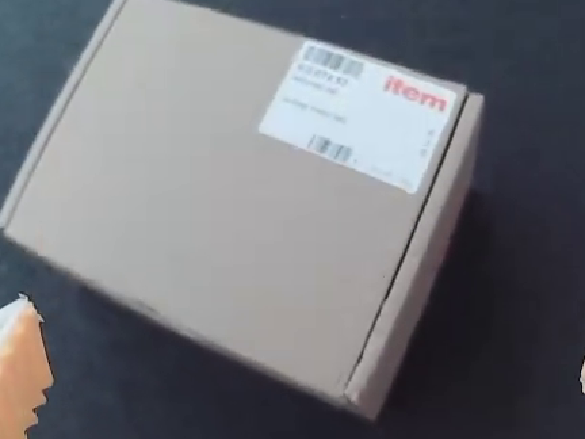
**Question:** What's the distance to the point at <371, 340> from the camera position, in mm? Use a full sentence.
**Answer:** The point at <371, 340> has a depth from the camera of 262 millimetres.

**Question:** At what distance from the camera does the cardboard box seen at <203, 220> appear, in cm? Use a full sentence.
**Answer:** Looking through the camera, the cardboard box seen at <203, 220> is about 28.8 centimetres away.

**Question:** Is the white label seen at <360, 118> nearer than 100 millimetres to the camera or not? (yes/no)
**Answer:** no

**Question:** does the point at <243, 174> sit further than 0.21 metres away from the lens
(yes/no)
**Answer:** yes

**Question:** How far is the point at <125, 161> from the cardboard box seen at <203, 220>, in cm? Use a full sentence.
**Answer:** The distance separating the point at <125, 161> and the cardboard box seen at <203, 220> is roughly 4.5 centimetres.

